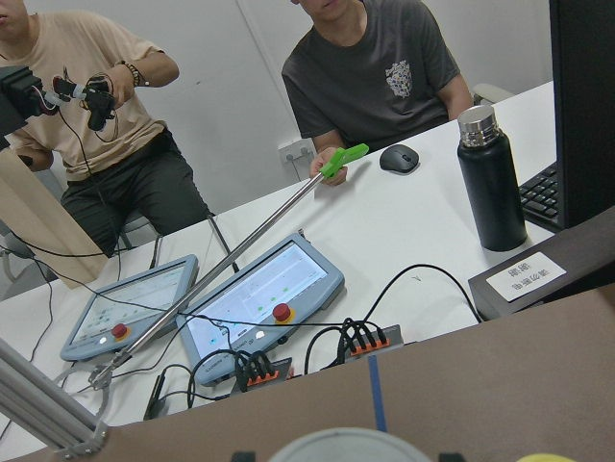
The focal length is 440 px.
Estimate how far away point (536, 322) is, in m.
0.455
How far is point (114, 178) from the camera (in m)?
1.493
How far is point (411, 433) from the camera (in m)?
0.427
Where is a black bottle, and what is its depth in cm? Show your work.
Pixel: (490, 183)
Endpoints: (472, 106), (510, 250)
Size in the image = sqrt((510 - 472)**2 + (250 - 106)**2) = 149 px
Actual size ~ 22.8 cm
Distance = focal length * actual size / size in the image = 440 * 22.8 / 149 = 67.3 cm
